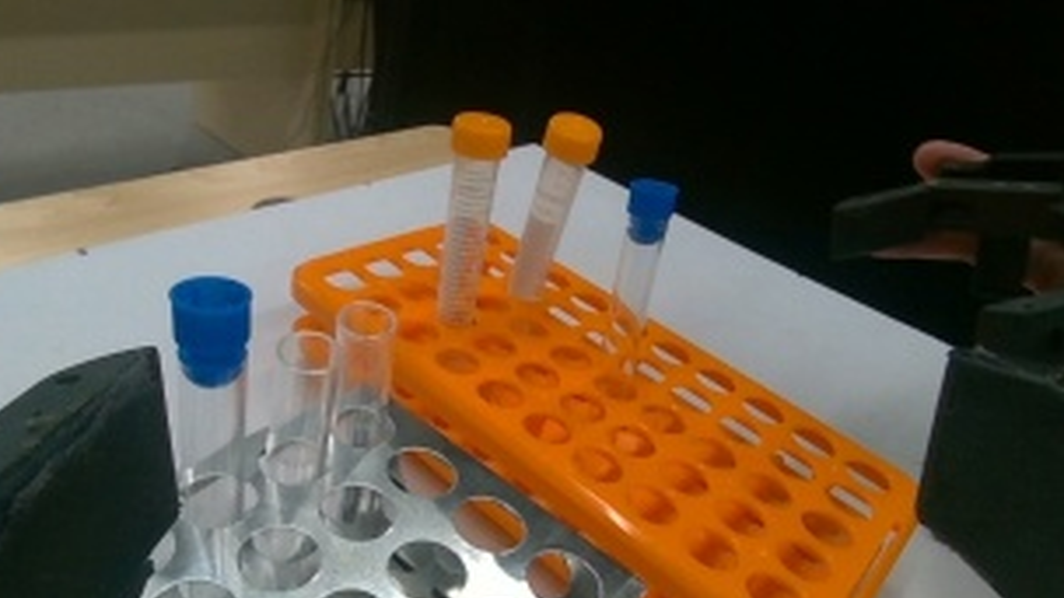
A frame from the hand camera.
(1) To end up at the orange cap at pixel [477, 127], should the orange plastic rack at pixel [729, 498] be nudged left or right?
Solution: left
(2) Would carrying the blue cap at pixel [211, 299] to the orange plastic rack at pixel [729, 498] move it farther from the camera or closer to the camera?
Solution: farther
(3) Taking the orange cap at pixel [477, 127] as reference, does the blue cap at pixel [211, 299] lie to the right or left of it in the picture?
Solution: left
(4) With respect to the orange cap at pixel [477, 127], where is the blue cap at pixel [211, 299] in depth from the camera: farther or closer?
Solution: closer
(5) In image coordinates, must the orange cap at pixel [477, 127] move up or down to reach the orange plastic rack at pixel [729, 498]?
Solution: down
